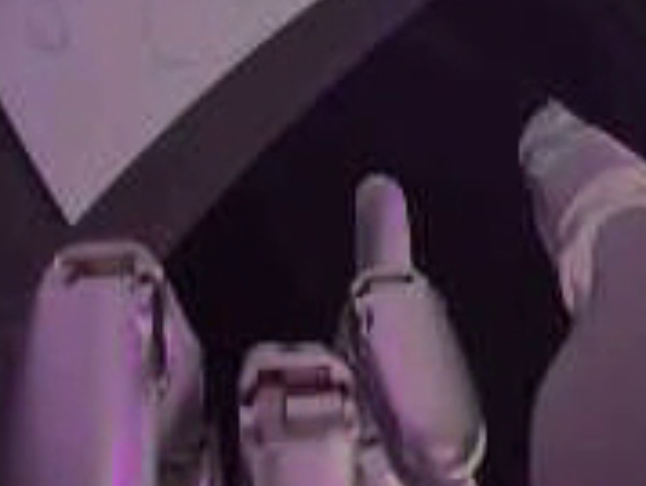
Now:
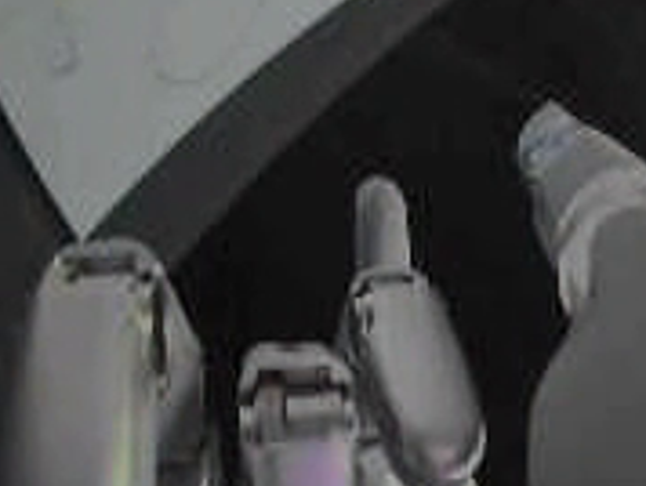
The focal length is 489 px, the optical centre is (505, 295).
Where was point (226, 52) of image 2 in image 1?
[220, 33]
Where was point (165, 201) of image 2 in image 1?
[159, 187]
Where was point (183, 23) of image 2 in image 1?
[176, 2]
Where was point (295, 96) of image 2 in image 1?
[291, 82]
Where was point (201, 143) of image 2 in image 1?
[195, 127]
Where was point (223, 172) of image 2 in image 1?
[217, 158]
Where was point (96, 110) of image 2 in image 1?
[86, 89]
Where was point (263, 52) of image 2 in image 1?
[258, 35]
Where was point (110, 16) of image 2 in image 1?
out of view
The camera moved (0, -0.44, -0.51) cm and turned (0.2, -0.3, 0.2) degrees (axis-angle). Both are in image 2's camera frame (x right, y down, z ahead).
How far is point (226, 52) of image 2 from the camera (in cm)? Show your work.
In image 1: (220, 33)
Lens distortion: too large to triangulate
Estimated depth ≈ 20.7 cm
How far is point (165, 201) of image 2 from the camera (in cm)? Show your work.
In image 1: (159, 187)
Lens distortion: too large to triangulate
Estimated depth ≈ 24.2 cm
